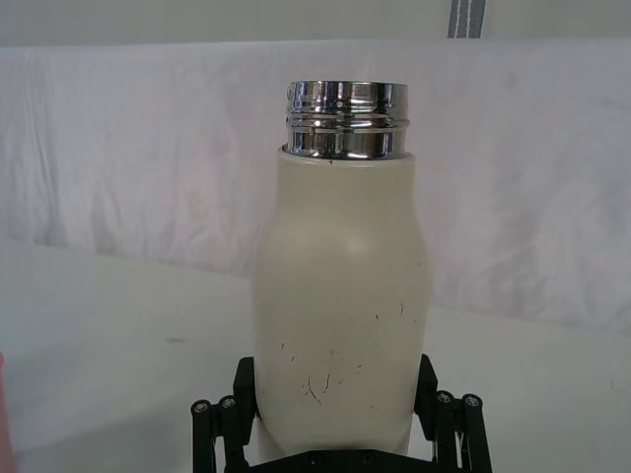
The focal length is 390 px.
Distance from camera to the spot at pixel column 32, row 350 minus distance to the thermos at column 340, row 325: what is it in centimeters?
About 23.7 centimetres.

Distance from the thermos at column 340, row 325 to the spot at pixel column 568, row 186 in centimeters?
They're about 43.6 centimetres apart.

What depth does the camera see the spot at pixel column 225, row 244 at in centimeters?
Maybe 59.7 centimetres.

